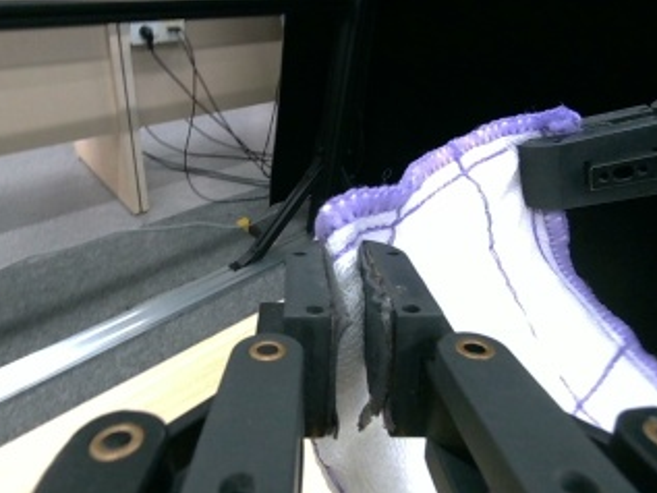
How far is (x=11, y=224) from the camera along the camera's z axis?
1.454 meters

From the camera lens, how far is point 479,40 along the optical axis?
1008 millimetres

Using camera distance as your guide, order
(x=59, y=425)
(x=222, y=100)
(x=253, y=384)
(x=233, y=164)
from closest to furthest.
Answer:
(x=253, y=384), (x=59, y=425), (x=222, y=100), (x=233, y=164)

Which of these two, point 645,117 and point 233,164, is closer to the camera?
point 645,117

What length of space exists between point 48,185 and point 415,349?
1940 millimetres

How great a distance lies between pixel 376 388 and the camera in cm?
8.7

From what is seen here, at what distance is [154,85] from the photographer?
139.2cm

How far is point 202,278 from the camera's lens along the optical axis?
53.82 inches

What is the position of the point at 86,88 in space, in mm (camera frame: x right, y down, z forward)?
(-704, -461, 1266)

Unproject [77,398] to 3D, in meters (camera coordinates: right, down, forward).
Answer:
(-0.584, 0.355, 1.013)

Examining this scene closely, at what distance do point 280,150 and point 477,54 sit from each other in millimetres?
638

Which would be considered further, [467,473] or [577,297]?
[577,297]

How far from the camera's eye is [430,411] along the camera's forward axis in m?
0.076

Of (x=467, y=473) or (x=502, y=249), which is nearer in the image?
(x=467, y=473)

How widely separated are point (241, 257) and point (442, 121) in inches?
28.92

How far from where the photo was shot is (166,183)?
1.780 meters

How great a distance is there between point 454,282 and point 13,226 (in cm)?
169.6

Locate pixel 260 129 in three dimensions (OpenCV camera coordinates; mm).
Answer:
(-330, -562, 2145)

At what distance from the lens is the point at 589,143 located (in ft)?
0.461

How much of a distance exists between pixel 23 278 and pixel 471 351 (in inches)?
59.37

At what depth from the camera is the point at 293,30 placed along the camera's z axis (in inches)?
46.41

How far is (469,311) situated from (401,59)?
1171 mm

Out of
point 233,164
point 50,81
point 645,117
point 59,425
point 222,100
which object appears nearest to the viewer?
point 645,117
